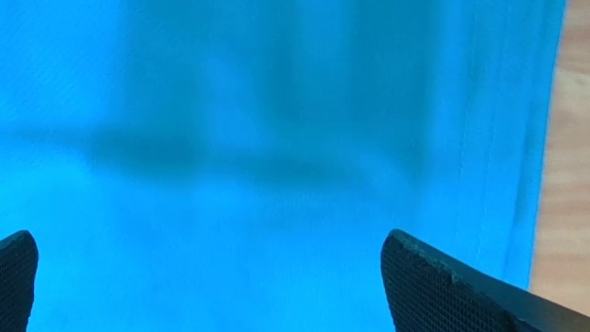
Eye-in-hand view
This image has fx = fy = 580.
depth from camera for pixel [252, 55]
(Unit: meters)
0.16 m
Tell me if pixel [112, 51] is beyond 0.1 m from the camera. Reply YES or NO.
YES
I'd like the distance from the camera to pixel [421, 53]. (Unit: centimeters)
16 cm
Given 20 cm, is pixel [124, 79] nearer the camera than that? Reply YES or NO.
YES
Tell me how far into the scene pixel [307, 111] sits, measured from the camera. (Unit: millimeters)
168 mm
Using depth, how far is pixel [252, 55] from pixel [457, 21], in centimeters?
6 cm
